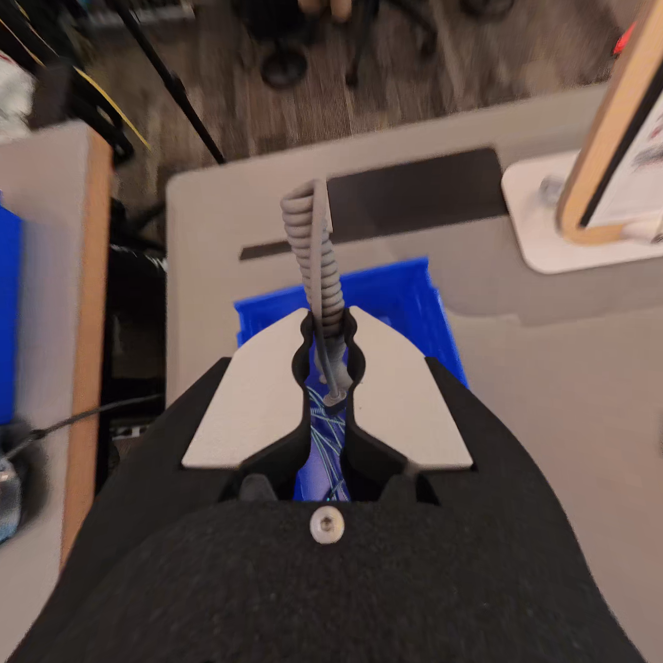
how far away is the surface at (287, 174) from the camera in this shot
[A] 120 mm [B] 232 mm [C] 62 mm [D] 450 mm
D
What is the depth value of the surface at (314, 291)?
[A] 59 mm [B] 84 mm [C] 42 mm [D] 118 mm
D
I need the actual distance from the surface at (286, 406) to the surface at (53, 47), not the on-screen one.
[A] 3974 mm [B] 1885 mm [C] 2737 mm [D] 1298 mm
D
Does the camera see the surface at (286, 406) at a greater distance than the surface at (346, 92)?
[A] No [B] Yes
A
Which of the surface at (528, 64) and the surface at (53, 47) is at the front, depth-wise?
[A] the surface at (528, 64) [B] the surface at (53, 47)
B
